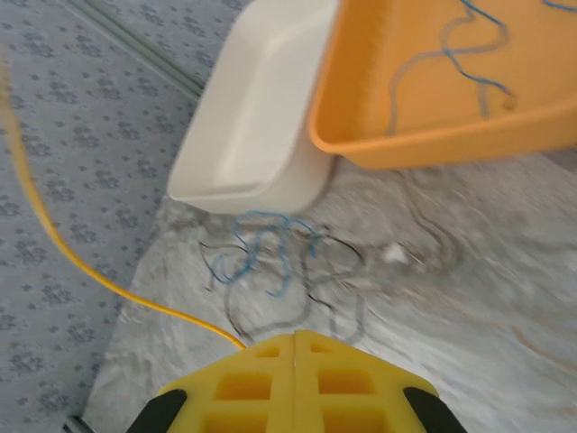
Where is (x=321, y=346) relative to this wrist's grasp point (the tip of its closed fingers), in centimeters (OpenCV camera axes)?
(0.6, -0.5, -1.1)

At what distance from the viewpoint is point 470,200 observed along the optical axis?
28.5 centimetres

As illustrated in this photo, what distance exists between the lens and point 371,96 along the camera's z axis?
393mm

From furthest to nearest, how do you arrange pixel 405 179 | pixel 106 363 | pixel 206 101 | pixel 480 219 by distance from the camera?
pixel 106 363 → pixel 206 101 → pixel 405 179 → pixel 480 219

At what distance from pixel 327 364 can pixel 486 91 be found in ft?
1.048

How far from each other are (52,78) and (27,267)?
1.136 feet

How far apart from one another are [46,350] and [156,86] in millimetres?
571

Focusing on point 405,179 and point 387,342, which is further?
point 405,179

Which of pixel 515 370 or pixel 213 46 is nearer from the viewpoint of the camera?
pixel 515 370

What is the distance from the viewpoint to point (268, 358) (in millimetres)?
77

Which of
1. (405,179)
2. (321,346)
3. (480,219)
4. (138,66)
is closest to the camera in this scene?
(321,346)

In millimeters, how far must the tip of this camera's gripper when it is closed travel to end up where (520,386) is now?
202

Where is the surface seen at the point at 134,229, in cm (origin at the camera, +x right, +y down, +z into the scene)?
(-32.4, 2.6, 73.3)

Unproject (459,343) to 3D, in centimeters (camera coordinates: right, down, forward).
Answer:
(12.1, 9.0, 25.0)

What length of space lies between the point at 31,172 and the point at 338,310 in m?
0.595

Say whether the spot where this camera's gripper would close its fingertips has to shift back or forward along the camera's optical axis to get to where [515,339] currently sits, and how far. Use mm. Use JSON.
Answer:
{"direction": "forward", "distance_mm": 135}

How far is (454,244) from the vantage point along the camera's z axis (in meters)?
0.280

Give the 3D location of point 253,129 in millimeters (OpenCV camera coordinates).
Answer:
(-58, -140, 565)

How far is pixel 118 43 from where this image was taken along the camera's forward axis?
28.80 inches

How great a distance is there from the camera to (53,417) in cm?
60.8

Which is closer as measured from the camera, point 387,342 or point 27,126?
point 387,342

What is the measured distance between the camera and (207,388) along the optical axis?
0.213ft

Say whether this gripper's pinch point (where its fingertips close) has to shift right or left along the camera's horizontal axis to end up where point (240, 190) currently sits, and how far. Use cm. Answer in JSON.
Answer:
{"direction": "left", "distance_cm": 7.4}

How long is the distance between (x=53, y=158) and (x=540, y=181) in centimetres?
72.6

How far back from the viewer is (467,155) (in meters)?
0.273

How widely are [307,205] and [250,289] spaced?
0.124 meters

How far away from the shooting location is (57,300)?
62.4 cm
